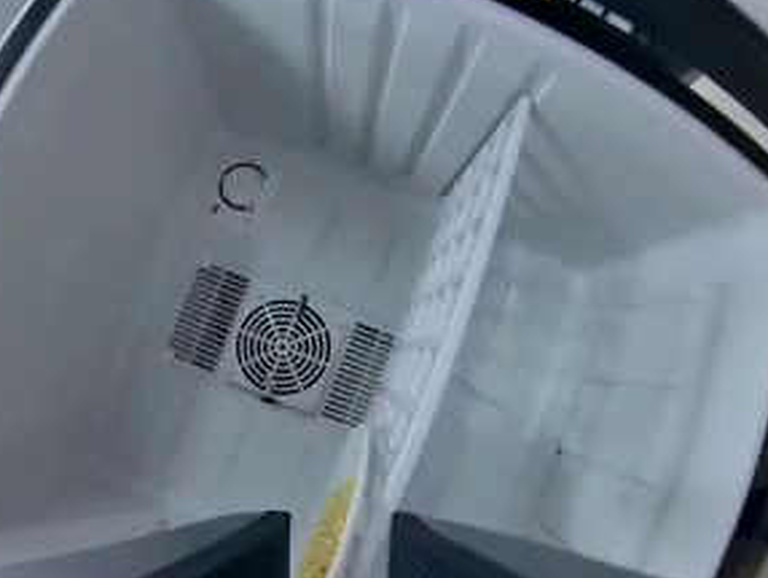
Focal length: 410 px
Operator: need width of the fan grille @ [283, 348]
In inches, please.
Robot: 3.2 in
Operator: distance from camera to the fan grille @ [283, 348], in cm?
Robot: 34.5 cm
